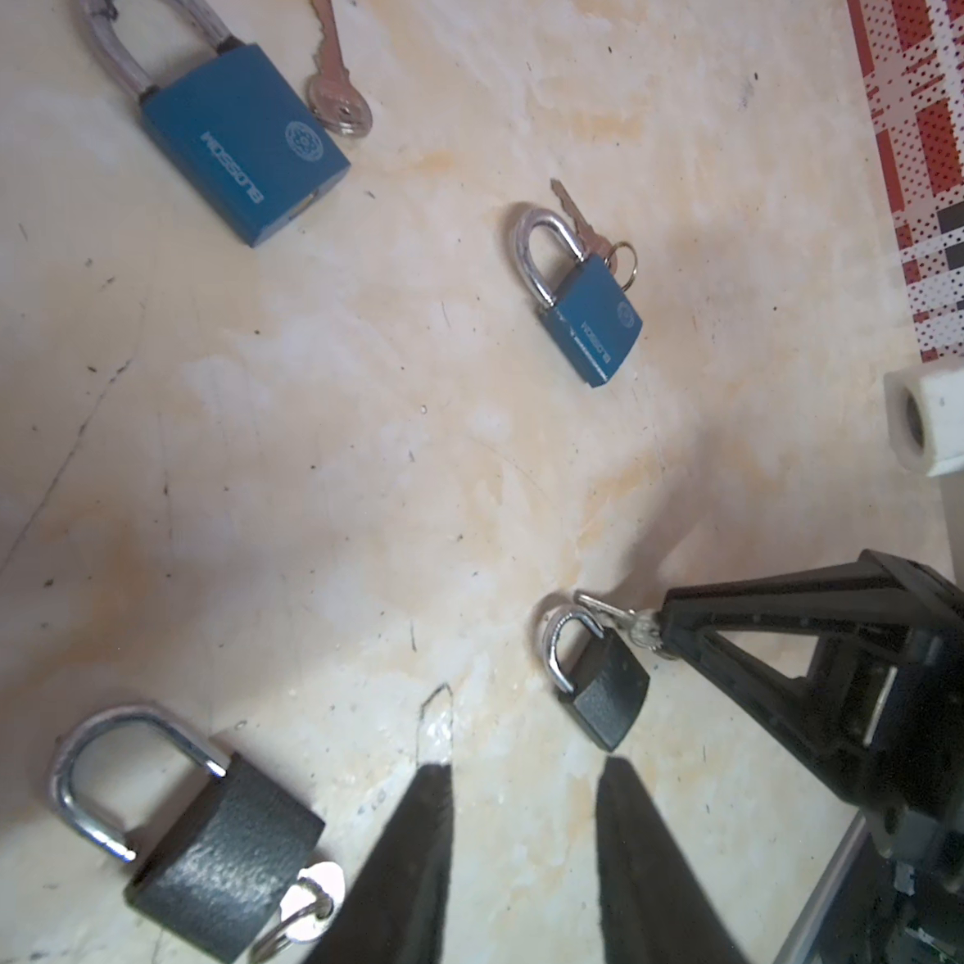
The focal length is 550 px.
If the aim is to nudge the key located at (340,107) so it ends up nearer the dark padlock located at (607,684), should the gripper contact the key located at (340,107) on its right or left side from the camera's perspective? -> left
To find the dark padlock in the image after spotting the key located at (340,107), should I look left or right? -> right
